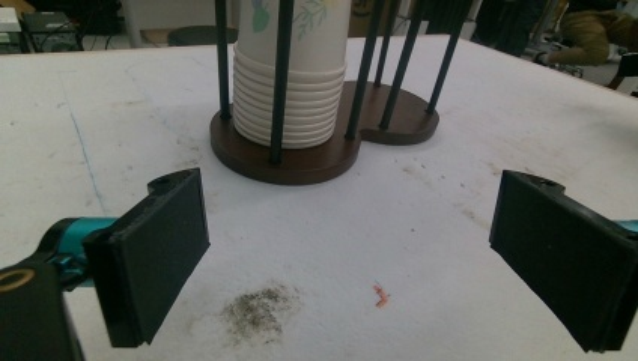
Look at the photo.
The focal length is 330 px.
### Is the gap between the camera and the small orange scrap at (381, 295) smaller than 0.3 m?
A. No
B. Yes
B. Yes

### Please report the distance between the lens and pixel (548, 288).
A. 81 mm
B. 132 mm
A. 81 mm

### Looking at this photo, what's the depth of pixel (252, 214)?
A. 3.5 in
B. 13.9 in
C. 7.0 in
C. 7.0 in

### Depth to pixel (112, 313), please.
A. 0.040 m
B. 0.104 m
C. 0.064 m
C. 0.064 m

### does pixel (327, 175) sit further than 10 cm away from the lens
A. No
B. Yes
B. Yes

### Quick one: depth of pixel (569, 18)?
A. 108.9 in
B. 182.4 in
A. 108.9 in

